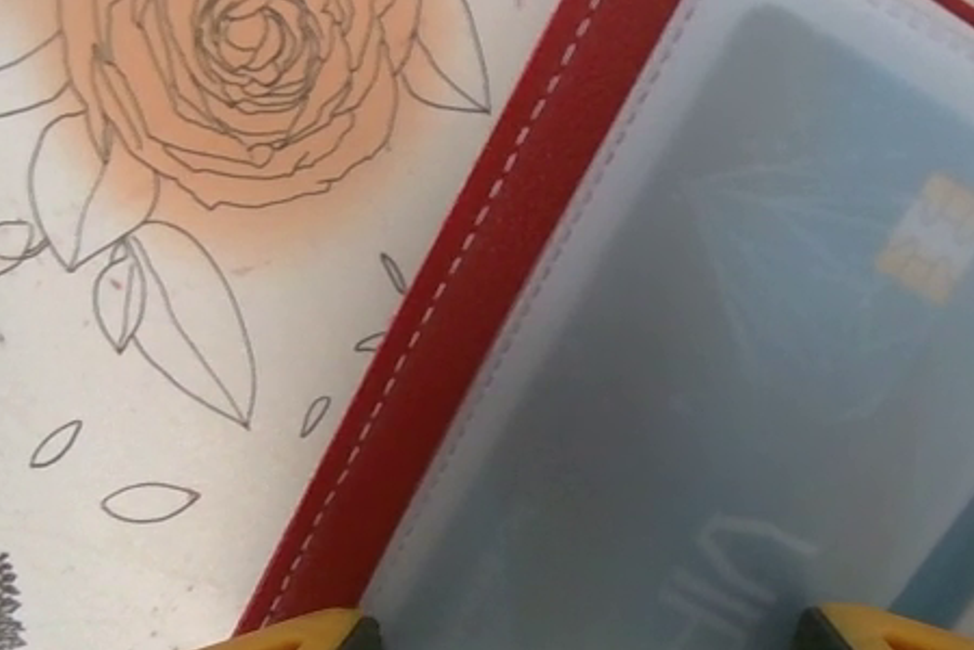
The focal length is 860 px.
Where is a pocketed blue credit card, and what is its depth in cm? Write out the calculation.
Pixel: (856, 332)
Endpoints: (564, 323), (958, 609)
Size in pixels = sqrt((958 - 564)^2 + (609 - 323)^2) = 487 px
Actual size: about 5.4 cm
Depth = focal length * actual size / size in pixels = 860 * 5.4 / 487 = 9.5 cm
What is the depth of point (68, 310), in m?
0.10
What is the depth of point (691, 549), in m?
0.10
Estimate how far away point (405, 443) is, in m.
0.10
